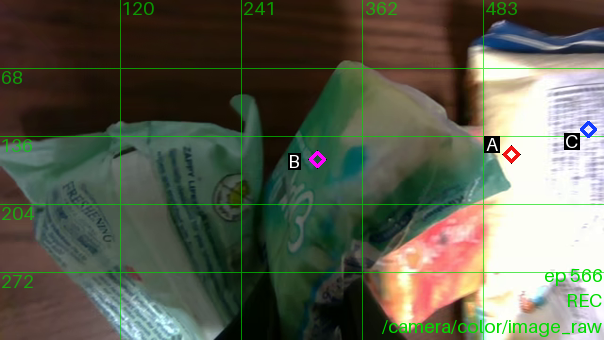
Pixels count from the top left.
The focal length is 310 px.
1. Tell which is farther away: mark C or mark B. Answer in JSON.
{"answer": "mark C"}
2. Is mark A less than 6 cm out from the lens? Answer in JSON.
{"answer": false}
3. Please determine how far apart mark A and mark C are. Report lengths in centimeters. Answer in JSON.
{"answer_cm": 2.7}
